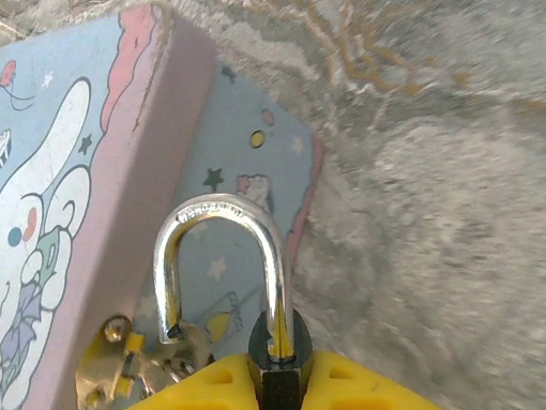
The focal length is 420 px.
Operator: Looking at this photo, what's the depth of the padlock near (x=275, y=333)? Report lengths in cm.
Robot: 7.7 cm
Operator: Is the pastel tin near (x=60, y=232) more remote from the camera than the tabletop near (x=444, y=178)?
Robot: nope
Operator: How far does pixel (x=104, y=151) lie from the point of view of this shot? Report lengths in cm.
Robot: 10.0 cm
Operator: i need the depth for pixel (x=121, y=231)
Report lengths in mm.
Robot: 94 mm
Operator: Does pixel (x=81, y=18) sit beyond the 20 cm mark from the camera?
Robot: yep
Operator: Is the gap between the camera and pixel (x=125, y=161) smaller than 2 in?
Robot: nope
